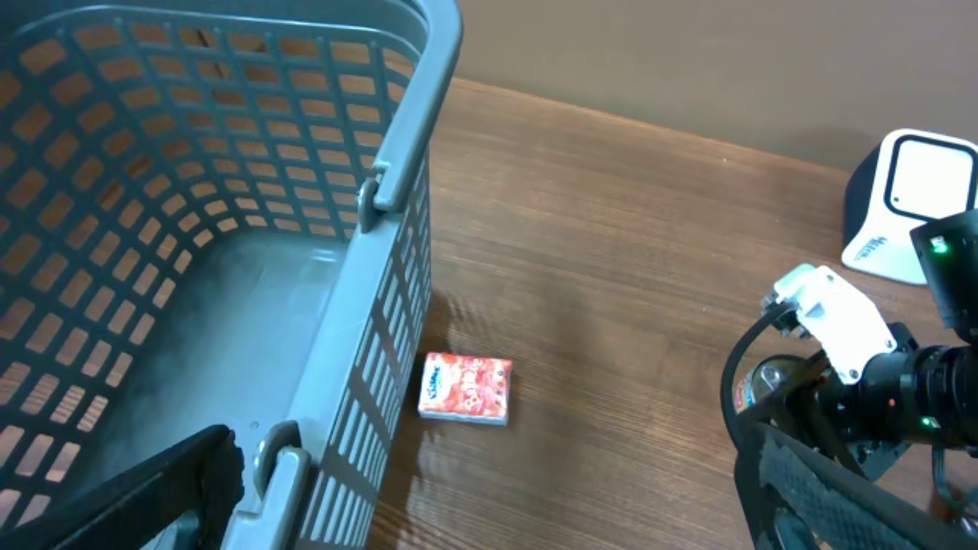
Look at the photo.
Q: What's the camera depth reading for the small red box?
A: 408mm
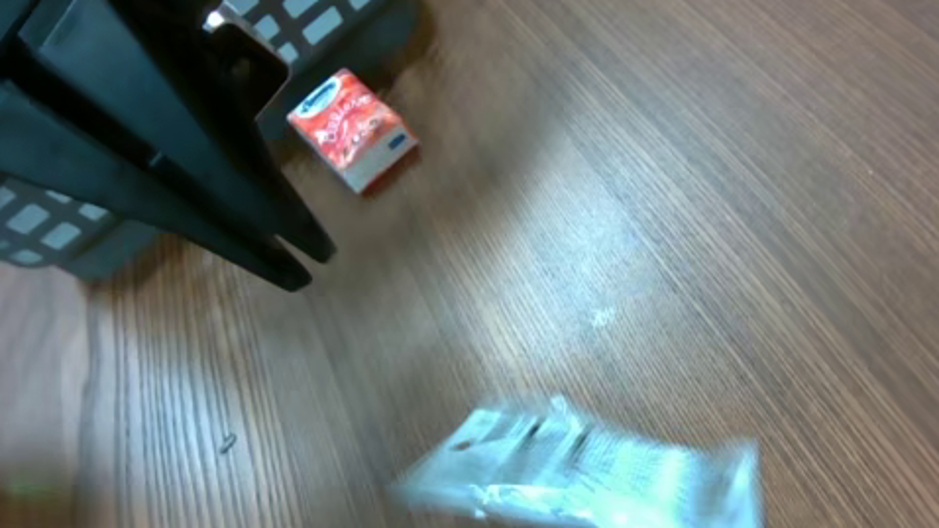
Q: What's the camera depth reading for the printed plastic packet?
A: 288mm
